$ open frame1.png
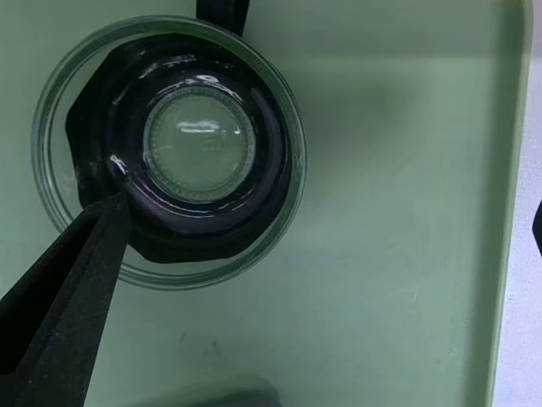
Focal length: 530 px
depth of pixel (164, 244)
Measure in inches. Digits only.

6.7

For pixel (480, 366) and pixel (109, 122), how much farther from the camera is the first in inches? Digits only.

1.3

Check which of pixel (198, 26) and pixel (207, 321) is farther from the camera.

pixel (207, 321)

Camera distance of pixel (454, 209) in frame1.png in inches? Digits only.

7.7

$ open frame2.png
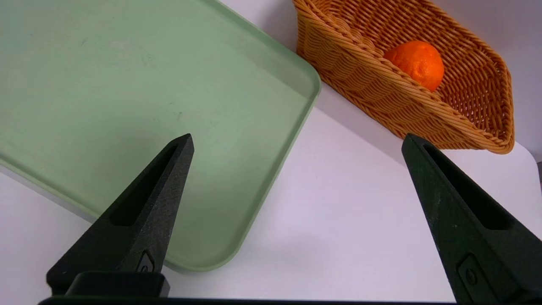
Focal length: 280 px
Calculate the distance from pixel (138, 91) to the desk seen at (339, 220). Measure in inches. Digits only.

9.1

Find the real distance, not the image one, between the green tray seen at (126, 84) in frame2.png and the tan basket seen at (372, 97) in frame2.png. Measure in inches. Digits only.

10.5

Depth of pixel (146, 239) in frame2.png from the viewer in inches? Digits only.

2.9

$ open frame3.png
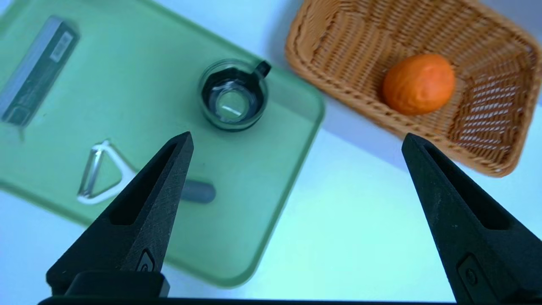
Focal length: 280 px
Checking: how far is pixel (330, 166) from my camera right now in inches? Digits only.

14.0

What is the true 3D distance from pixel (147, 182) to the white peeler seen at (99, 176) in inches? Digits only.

10.5

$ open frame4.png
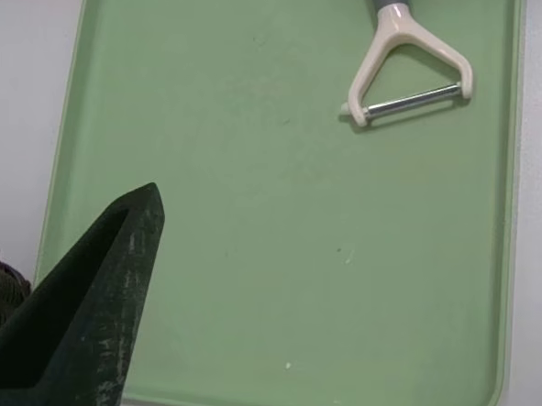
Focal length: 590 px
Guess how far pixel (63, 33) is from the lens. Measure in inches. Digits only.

16.4

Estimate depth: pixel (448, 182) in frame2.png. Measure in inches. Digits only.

3.5

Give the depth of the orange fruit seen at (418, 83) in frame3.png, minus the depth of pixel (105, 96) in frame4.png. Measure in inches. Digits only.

-3.2

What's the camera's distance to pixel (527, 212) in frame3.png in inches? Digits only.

15.6

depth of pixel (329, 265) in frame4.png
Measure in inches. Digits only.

12.1

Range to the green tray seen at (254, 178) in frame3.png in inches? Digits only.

13.2

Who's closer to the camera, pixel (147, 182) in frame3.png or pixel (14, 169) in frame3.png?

pixel (147, 182) in frame3.png

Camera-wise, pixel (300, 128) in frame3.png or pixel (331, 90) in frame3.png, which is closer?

pixel (331, 90) in frame3.png

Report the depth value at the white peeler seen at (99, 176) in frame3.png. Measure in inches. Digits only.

12.1

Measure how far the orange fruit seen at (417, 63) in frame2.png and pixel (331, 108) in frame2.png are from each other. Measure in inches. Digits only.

4.2

